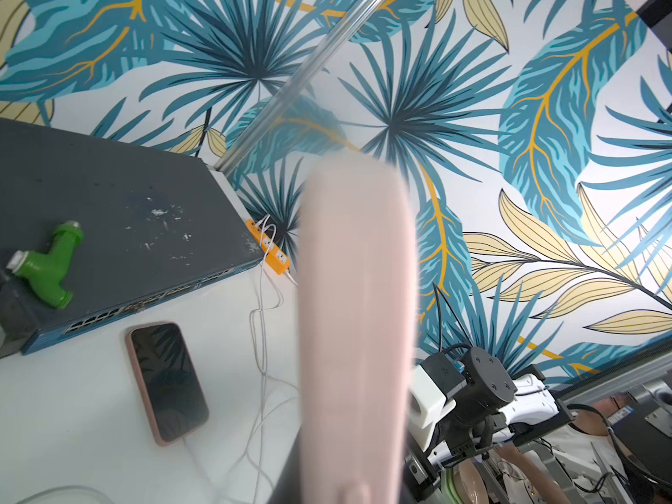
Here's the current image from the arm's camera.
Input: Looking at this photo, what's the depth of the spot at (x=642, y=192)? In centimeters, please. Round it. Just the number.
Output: 59
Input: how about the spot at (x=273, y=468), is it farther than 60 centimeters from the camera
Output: no
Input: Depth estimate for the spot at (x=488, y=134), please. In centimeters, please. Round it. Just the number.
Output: 66
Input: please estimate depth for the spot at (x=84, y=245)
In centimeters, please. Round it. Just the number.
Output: 37
